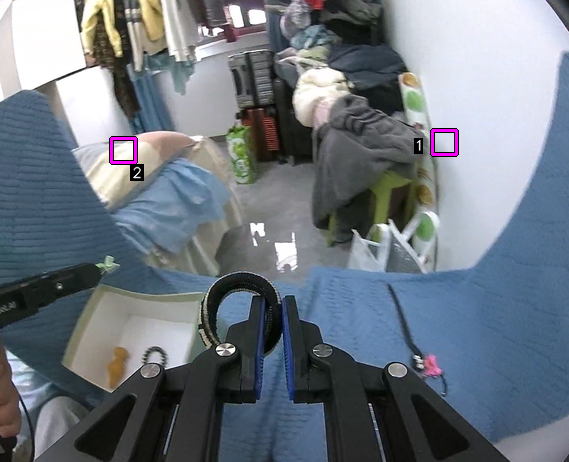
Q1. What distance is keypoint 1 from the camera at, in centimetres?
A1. ~67.4 cm

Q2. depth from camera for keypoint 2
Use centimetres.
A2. ~51.0 cm

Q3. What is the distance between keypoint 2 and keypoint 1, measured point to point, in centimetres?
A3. ~99.6 cm

